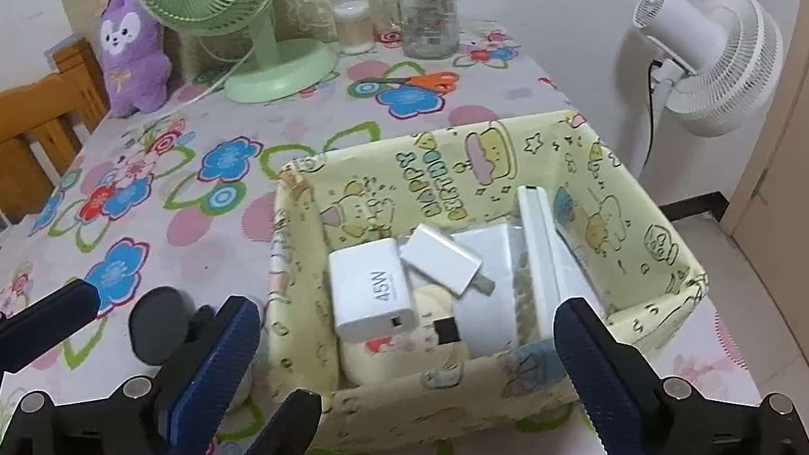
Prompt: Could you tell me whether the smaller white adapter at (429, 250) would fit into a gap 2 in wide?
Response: yes

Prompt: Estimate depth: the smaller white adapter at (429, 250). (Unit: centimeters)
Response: 24.6 cm

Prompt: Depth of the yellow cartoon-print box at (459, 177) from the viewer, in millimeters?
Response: 265 mm

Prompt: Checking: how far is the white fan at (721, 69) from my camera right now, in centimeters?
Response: 50.2 cm

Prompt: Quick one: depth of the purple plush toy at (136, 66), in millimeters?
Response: 511 mm

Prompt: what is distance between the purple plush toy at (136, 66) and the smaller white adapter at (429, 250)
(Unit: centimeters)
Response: 55.1 cm

